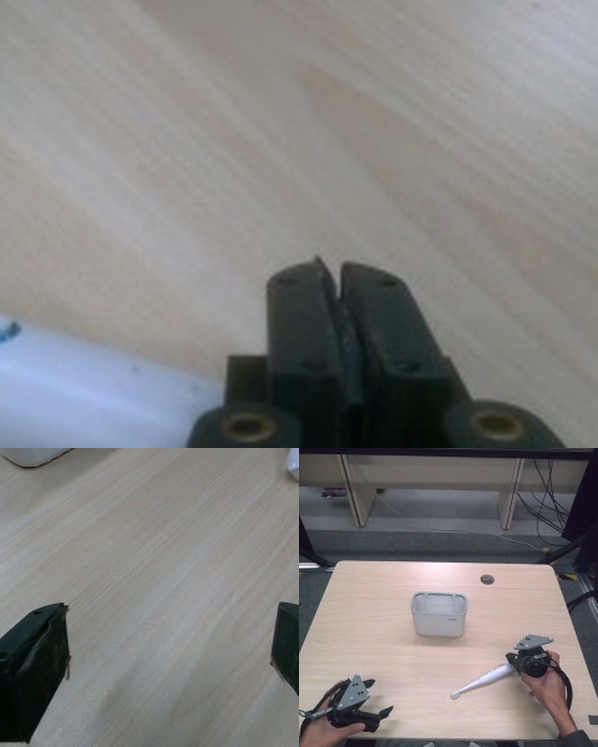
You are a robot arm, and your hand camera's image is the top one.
The camera sees the point at (406, 25) at a depth of 18 cm.
The camera sees the point at (210, 394) at a depth of 9 cm.
The camera sees the point at (467, 274) at a depth of 15 cm.
The camera sees the point at (369, 102) at a depth of 17 cm.
The camera sees the point at (559, 228) at a depth of 16 cm.
